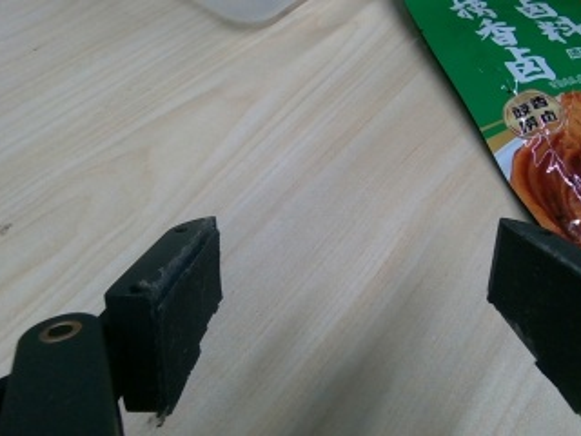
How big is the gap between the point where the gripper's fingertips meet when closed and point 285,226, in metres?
0.046

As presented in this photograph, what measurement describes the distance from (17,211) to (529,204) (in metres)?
0.201

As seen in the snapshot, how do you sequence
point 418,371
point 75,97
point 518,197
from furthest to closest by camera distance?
point 75,97
point 518,197
point 418,371

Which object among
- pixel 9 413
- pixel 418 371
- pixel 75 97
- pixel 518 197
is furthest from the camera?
pixel 75 97

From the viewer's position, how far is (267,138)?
6.85 inches

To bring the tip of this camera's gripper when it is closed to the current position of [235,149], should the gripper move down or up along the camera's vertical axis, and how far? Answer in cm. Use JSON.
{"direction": "up", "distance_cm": 3.6}

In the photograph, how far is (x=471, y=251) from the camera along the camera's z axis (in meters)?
0.146

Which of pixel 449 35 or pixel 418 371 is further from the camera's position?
pixel 449 35

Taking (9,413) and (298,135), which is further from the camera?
(298,135)

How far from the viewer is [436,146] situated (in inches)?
6.73

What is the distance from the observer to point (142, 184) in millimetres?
163

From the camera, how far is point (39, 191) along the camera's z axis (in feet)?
0.533

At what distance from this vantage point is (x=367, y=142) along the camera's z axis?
0.565ft

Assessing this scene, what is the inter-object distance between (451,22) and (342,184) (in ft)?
0.368

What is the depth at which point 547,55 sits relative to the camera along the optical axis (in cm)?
17.9

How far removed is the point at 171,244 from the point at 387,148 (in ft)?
0.386

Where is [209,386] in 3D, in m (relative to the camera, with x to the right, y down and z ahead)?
(-0.025, 0.053, 0.125)

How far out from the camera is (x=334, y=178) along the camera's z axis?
163mm

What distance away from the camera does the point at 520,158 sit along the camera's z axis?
0.158 meters

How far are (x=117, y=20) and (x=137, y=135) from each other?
0.084 m

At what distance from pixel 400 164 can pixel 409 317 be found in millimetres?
66

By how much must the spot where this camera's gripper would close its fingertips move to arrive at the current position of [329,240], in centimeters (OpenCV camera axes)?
(-0.4, 0.2, 3.8)

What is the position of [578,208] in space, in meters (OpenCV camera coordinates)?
(0.112, -0.004, 0.144)

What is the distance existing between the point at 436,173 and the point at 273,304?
8.8cm

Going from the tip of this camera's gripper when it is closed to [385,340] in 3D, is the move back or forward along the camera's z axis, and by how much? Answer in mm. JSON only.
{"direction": "forward", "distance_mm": 19}

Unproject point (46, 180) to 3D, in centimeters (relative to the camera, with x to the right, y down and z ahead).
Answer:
(-9.8, -1.5, 16.5)
